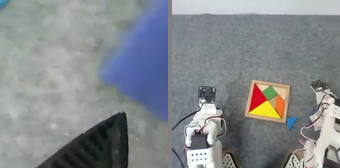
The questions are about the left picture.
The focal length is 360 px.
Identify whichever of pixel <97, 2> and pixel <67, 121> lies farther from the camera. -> pixel <67, 121>
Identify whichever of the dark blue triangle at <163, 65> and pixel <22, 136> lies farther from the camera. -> pixel <22, 136>
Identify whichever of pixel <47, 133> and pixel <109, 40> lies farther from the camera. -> pixel <47, 133>
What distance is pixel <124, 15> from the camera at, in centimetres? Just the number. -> 12.2
